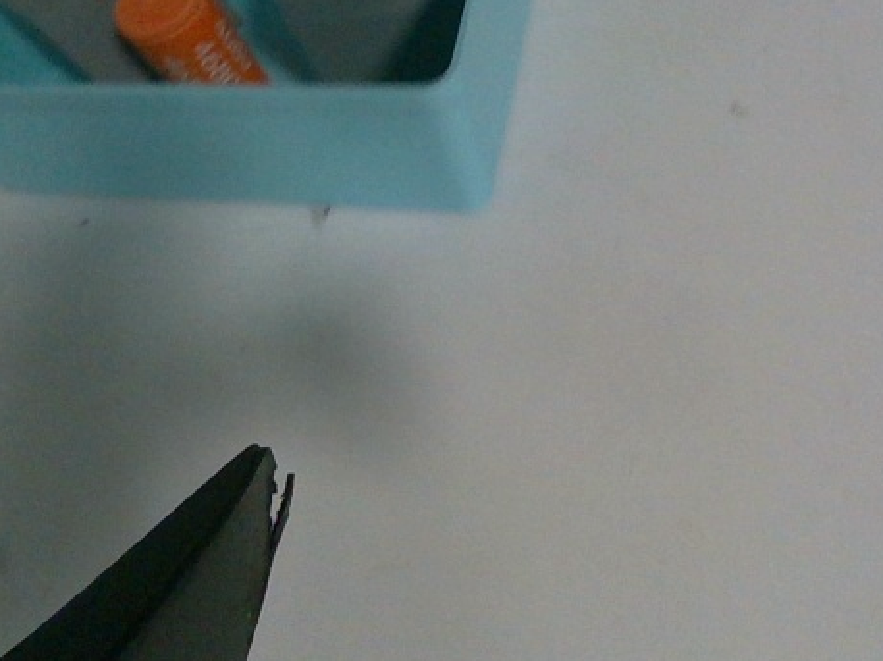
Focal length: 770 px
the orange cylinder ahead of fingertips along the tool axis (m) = 0.297
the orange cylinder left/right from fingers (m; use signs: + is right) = -0.156
